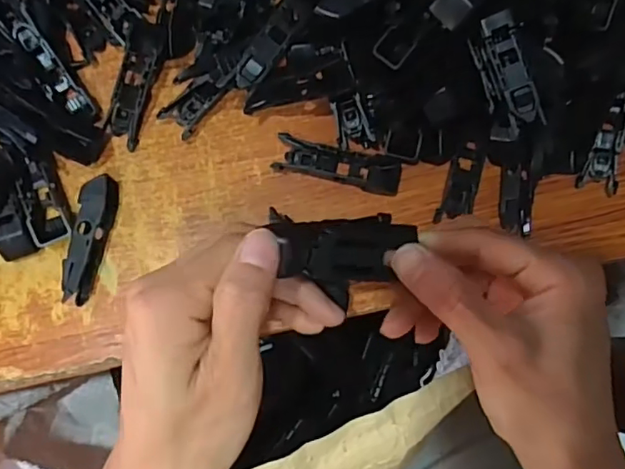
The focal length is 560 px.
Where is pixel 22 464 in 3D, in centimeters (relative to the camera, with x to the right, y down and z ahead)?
(-15.9, 12.6, 30.6)

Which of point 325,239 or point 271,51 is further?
point 271,51

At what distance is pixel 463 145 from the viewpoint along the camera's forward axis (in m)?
0.318

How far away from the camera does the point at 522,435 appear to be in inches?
8.30

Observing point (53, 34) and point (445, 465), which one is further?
point (445, 465)

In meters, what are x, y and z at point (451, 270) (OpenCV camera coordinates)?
(0.054, 0.014, 0.219)

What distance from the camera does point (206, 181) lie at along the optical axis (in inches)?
12.19

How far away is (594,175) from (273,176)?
18.1 cm

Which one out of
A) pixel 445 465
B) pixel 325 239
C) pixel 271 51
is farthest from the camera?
pixel 445 465

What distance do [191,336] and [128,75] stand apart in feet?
0.607

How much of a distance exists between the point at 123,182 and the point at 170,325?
0.143 meters

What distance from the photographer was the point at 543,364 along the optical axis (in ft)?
0.666

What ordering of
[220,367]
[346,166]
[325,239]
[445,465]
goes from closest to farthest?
[220,367], [325,239], [346,166], [445,465]

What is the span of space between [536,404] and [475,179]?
0.144 m

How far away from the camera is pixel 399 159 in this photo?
303 mm

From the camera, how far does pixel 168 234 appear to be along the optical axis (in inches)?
11.98

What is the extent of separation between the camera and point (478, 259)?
22.7 centimetres

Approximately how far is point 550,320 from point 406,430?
11.0 cm

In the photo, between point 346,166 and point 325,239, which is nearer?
point 325,239

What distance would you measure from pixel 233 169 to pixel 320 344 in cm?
12.7

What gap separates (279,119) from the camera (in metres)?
0.318

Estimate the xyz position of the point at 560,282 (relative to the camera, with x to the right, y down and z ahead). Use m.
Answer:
(0.093, 0.018, 0.210)

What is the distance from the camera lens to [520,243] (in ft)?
0.723
